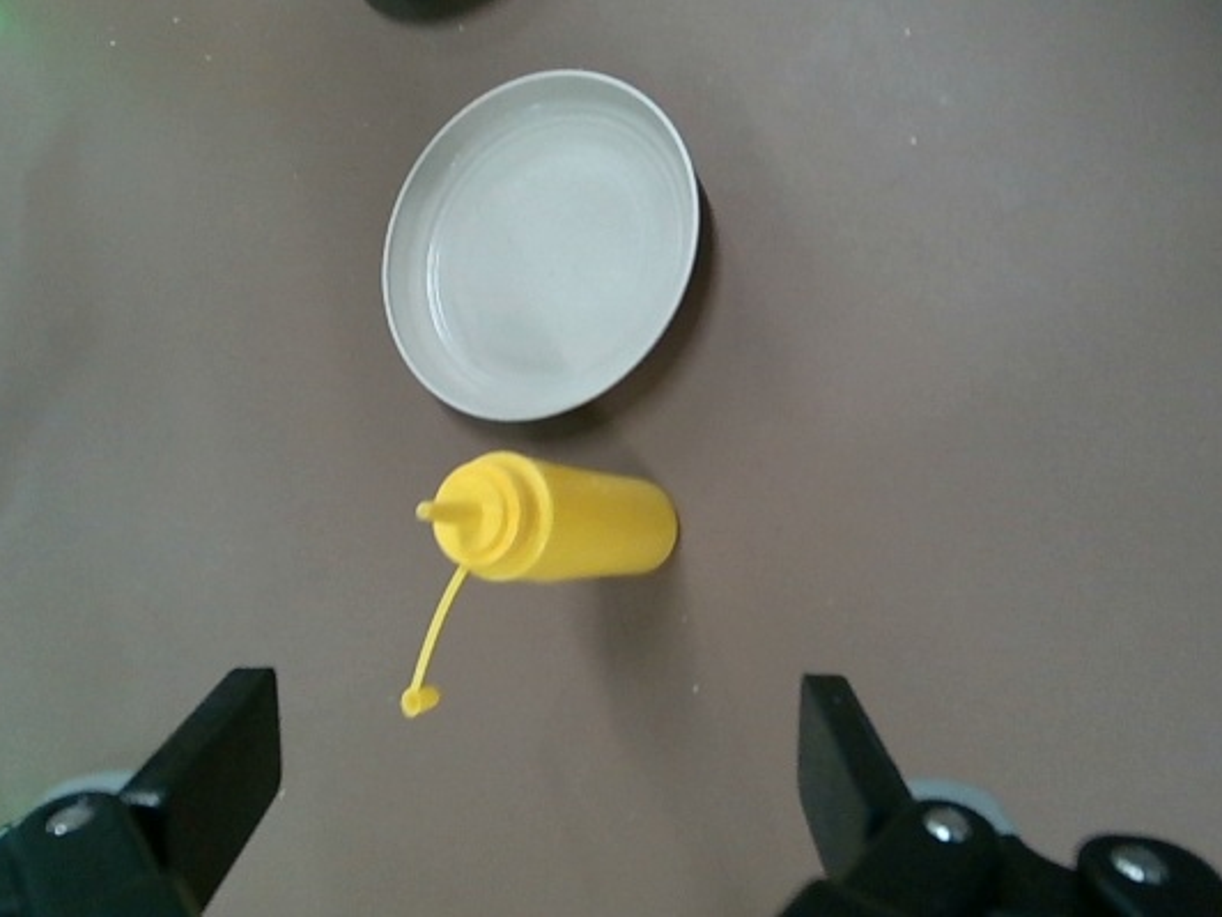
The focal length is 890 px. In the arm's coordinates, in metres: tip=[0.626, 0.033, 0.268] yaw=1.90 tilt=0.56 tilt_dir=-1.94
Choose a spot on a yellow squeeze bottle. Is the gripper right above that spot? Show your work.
Yellow squeeze bottle: at (511, 515)
Going straight down, the gripper lands at: (837, 621)
Gap right in the image ≈ -0.080 m
Gap up in the image ≈ 0.043 m
Image right, in the arm's axes = (cos(yaw), sin(yaw)) = (cos(1.90), sin(1.90)) = (-0.323, 0.946)
Image up, in the arm's axes = (-sin(yaw), cos(yaw)) = (-0.946, -0.323)
Move = gap right · image right + gap up · image up = -0.080 · (-0.323, 0.946) + 0.043 · (-0.946, -0.323) = (-0.015, -0.090) m
Target = tip + move = (0.626, 0.033) + (-0.015, -0.090) = (0.611, -0.057) m
Distance to move = √((-0.015)² + (-0.090)²) = 0.091 m
Lined up (within 0.02 m)? 0.091 ≥ 0.02, so no
